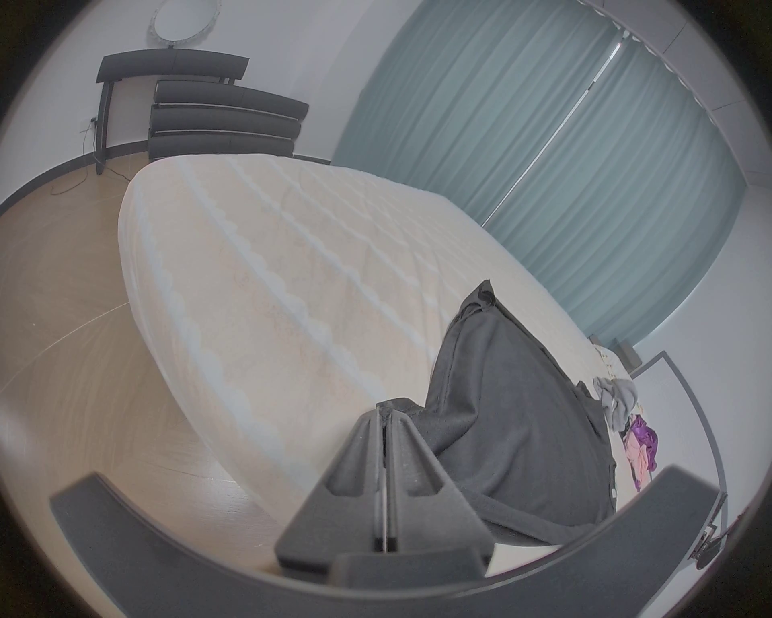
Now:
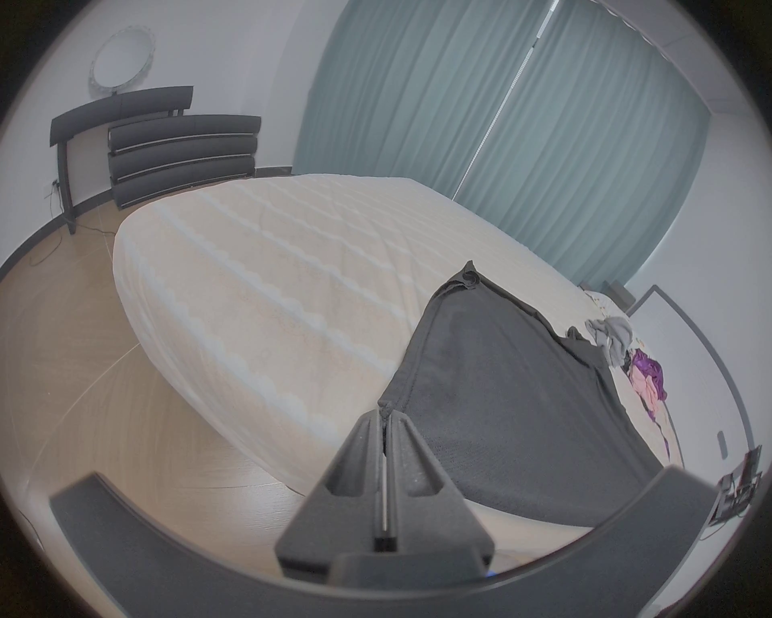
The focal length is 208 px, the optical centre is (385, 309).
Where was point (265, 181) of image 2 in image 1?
[299, 163]
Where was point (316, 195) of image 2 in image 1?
[349, 189]
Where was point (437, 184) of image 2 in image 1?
[469, 208]
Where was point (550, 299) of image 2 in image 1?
[565, 349]
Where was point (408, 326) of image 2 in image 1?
[426, 358]
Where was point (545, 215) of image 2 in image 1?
[569, 261]
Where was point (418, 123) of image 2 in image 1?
[463, 143]
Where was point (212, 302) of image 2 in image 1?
[201, 280]
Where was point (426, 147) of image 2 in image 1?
[466, 169]
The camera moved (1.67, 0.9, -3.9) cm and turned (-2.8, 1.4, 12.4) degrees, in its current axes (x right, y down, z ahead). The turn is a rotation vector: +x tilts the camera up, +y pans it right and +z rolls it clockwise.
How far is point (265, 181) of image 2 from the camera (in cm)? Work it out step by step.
In image 1: (299, 163)
Lens distortion: too large to triangulate
Estimated depth: about 38.8 cm
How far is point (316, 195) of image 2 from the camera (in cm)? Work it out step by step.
In image 1: (349, 189)
Lens distortion: too large to triangulate
Estimated depth: about 42.1 cm
